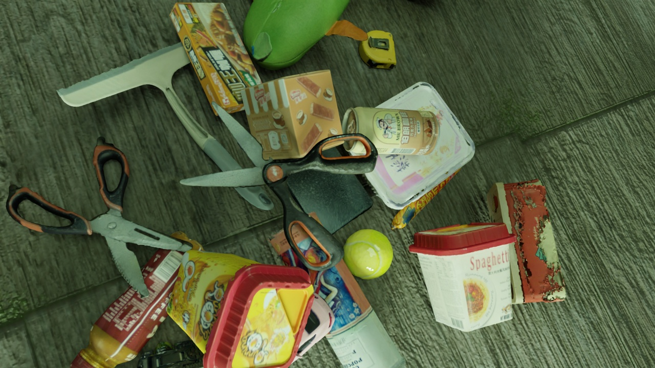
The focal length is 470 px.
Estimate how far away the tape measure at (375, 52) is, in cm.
72.6
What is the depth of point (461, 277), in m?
0.566
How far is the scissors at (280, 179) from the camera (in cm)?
52.6
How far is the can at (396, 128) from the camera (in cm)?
60.4
